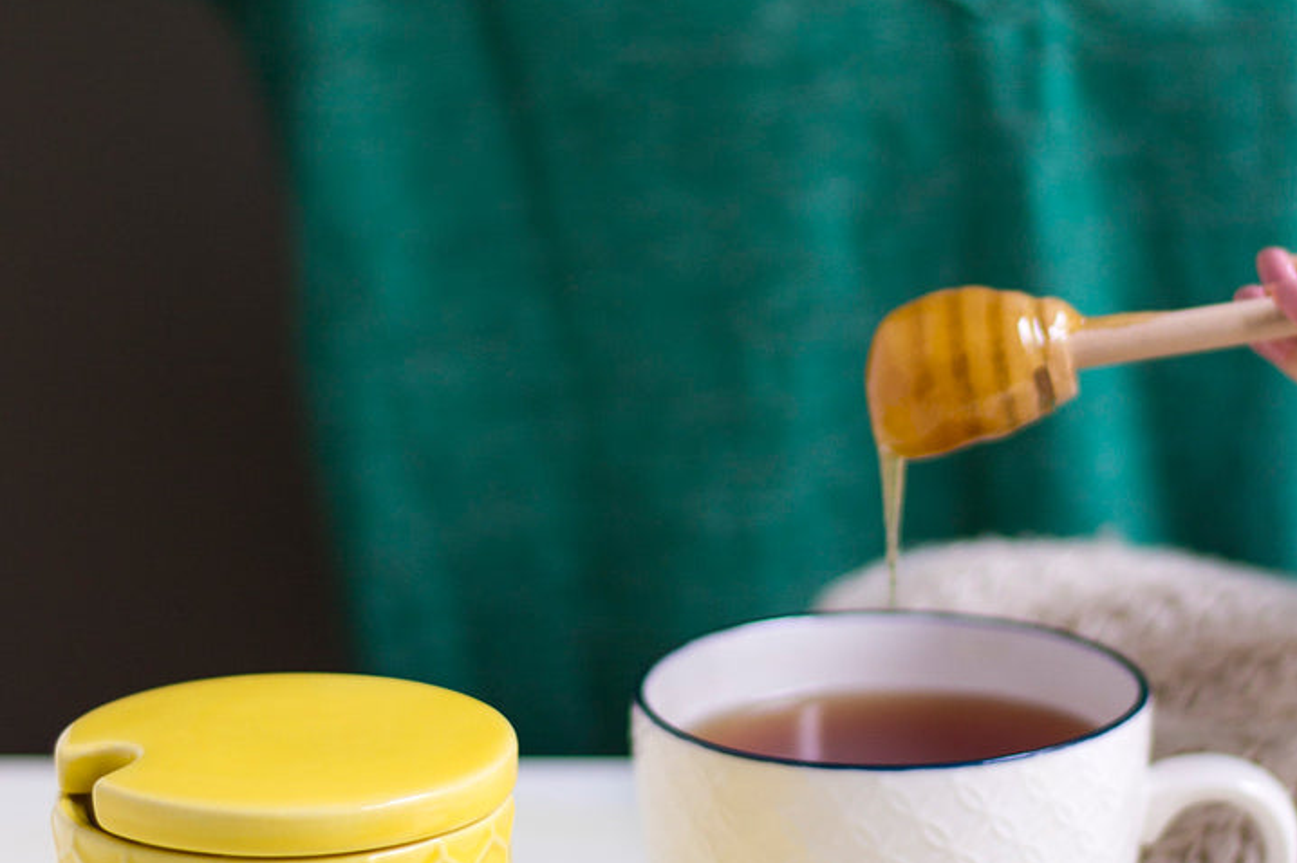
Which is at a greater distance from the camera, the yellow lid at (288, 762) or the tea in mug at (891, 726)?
The tea in mug.
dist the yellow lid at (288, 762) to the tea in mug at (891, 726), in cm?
About 16.5 centimeters.
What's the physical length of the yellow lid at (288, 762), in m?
About 0.077 meters.
